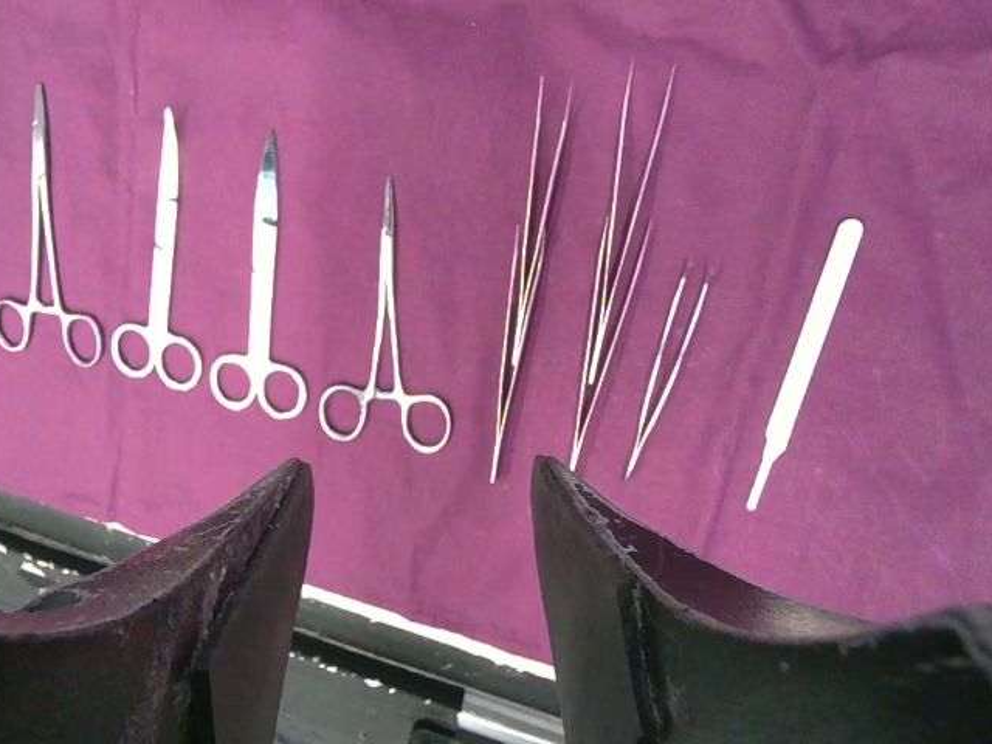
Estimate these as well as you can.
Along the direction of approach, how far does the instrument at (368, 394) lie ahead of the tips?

Estimated 12.1cm.

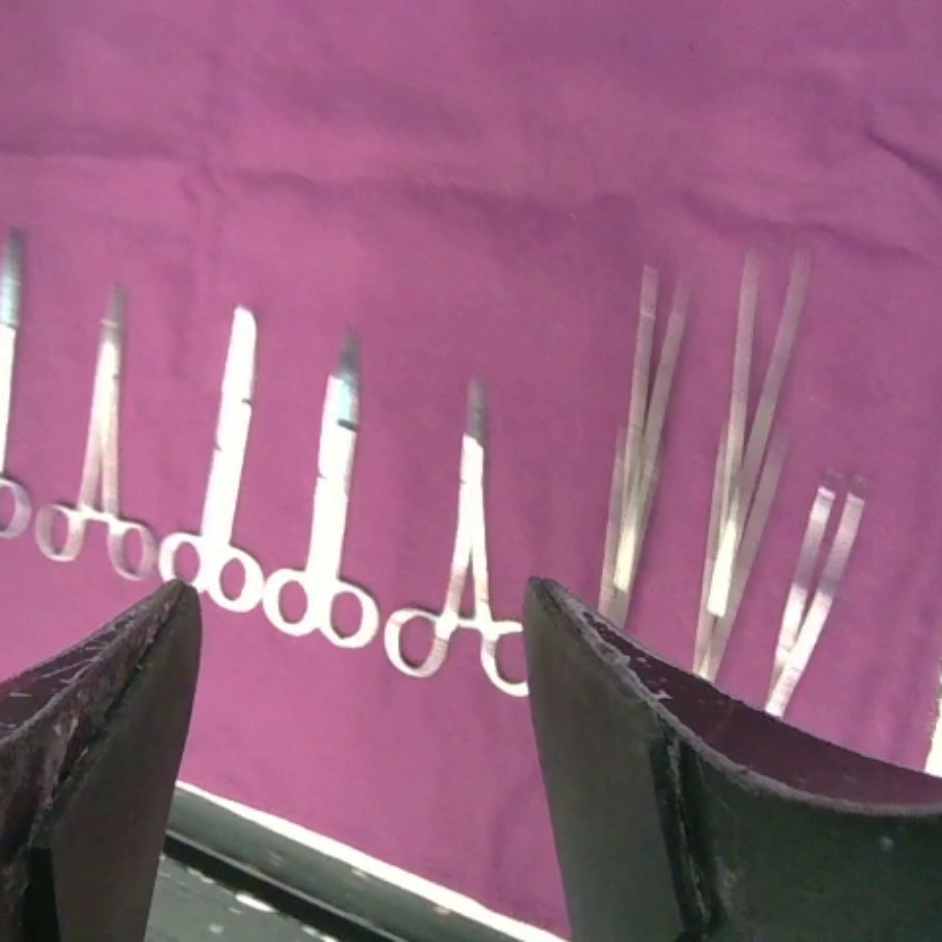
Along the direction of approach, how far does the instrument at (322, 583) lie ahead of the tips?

Estimated 12.6cm.

